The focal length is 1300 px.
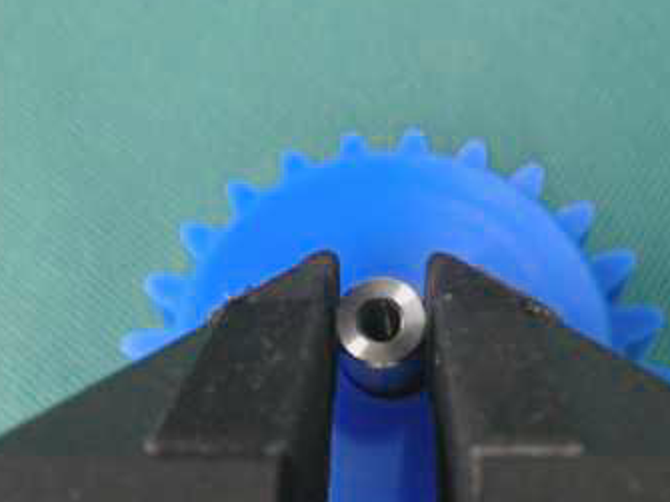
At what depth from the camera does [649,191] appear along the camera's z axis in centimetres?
22.5

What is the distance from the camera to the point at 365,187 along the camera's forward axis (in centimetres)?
18.6

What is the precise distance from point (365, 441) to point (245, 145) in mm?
85

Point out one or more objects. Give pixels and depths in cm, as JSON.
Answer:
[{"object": "medium gear", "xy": [409, 243], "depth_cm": 18.0}, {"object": "shaft", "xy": [385, 323], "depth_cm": 14.8}]

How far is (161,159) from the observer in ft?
0.765

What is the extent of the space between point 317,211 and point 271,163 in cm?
4.8

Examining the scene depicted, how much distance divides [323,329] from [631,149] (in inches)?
4.52

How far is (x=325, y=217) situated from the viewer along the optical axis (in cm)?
18.5

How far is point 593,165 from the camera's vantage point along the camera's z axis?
228mm

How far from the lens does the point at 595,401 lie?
10.6cm

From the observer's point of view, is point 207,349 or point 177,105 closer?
point 207,349

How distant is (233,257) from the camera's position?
0.606 feet

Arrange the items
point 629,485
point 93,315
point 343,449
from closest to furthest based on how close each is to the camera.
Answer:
point 629,485 < point 343,449 < point 93,315

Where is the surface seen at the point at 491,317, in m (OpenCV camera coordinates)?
(0.015, 0.006, 0.127)

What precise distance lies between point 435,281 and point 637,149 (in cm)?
10.0

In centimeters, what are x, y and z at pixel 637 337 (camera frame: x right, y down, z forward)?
(4.1, 1.2, 17.7)

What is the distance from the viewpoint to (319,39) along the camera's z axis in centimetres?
24.1

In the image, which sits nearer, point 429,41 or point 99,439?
point 99,439
